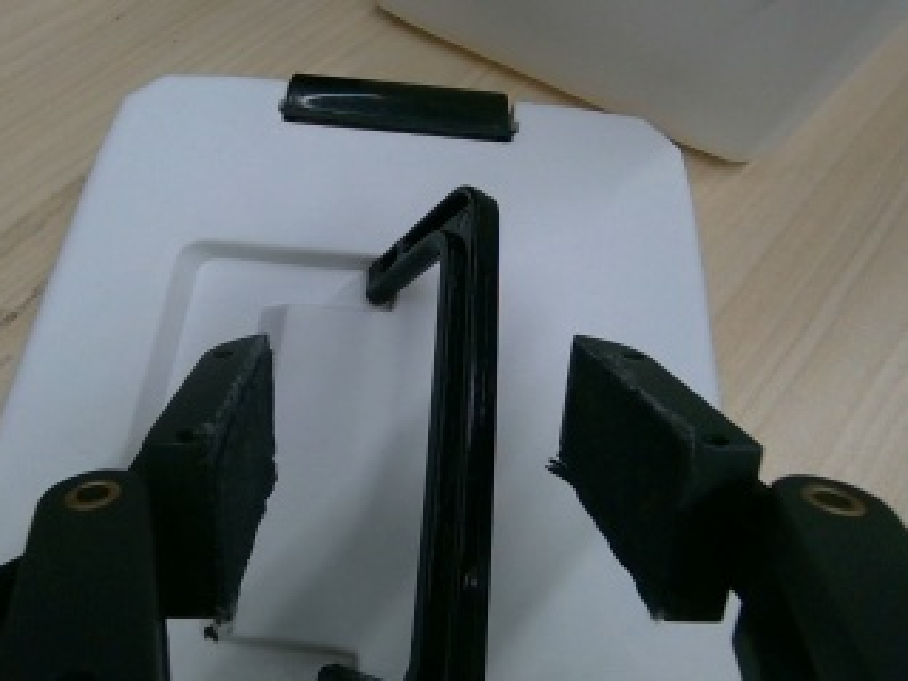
Query: Once the image is turned upside down by a half-turn rotation, is the black folding handle on the left or right of the white bin lid?
Result: left
Query: If you crop this photo from the top edge downward, is the black folding handle the last of the two to be cut away, compared with the white bin lid?
Result: yes
Query: If I add a logo on one half, which half keeps it off the white bin lid, right or left?
Result: right
Query: Sorting items by how far they are from the camera, farthest first, does the white bin lid come after the black folding handle?
Result: no
